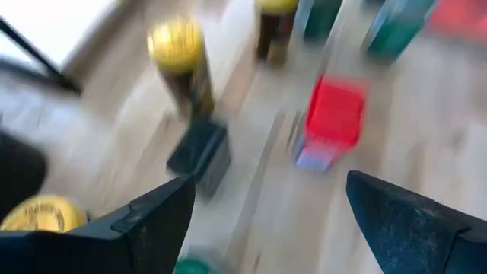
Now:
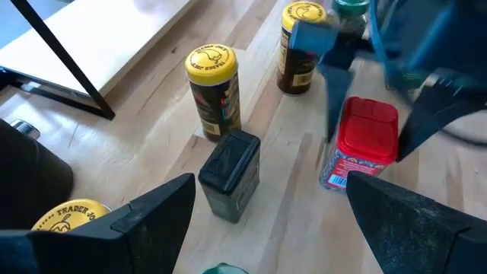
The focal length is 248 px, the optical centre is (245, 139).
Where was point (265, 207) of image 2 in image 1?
[238, 184]
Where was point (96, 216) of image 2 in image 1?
[64, 216]
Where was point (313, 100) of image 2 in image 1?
[289, 72]
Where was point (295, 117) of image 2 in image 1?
[270, 91]
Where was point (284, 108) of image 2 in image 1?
[259, 82]
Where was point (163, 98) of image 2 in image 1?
[134, 71]
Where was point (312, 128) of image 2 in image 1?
[288, 102]
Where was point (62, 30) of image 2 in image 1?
out of view
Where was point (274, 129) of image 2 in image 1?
[248, 104]
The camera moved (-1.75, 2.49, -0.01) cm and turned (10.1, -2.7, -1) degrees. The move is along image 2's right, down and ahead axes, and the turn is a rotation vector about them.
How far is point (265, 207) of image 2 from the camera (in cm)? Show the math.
In image 1: (238, 184)
Lens distortion: small
Corrected for the turn = (238, 184) rotated by (-10.1, 2.7, 1) degrees = (248, 231)
Disparity in y = 231 - 207 = 24 px
Pixels from centre = 231 - 139 = 92 px
Depth = (focal length · move down - pixels from centre · move ahead) / disparity = (248 · 2.49 - 92 · (-0.01)) / 24 = (617.52 - (-0.92)) / 24 = 618.44 / 24 = 25.8 cm
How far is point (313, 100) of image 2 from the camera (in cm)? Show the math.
In image 1: (289, 72)
Lens distortion: small
Corrected for the turn = (289, 72) rotated by (-10.1, 2.7, 1) degrees = (300, 118)
Disparity in y = 118 - 100 = 18 px
Pixels from centre = 118 - 139 = -21 px
Depth = (focal length · move down - pixels from centre · move ahead) / disparity = (248 · 2.49 - (-21) · (-0.01)) / 18 = (617.52 - 0.21) / 18 = 617.31 / 18 = 34.3 cm
